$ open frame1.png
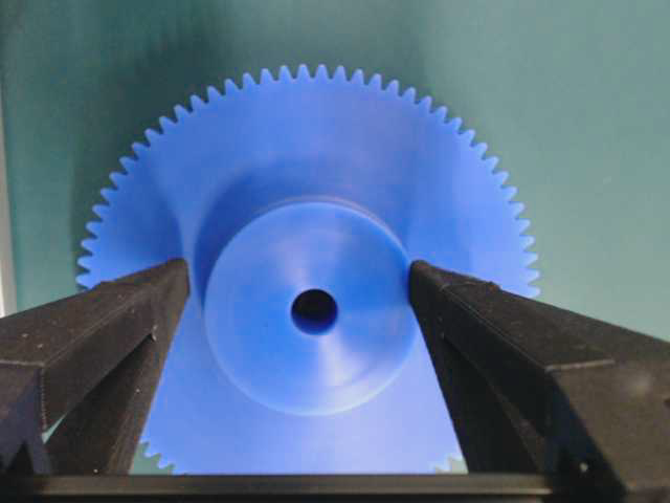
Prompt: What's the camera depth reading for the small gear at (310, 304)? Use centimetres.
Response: Approx. 17.4 centimeters.

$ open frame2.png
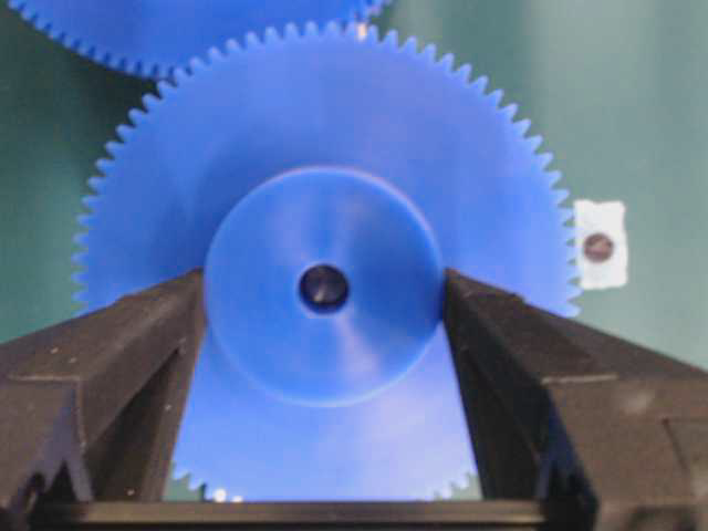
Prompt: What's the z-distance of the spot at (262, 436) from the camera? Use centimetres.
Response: Approx. 17.1 centimeters.

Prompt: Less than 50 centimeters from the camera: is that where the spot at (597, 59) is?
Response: Yes.

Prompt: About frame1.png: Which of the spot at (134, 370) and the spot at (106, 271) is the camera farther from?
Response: The spot at (106, 271).

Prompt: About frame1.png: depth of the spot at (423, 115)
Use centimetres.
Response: Approx. 16.4 centimeters.

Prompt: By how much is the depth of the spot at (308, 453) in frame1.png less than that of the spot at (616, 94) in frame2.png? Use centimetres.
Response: 3.9 centimeters.

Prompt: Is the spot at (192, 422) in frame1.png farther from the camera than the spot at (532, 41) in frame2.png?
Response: No.

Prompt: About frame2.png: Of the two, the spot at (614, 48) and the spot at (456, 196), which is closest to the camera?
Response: The spot at (456, 196).

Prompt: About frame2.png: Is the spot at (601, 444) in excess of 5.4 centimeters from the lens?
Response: Yes.

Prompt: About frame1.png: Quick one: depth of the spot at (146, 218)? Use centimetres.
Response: Approx. 16.3 centimeters.

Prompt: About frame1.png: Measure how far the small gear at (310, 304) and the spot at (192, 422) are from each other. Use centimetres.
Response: Approx. 4.5 centimeters.

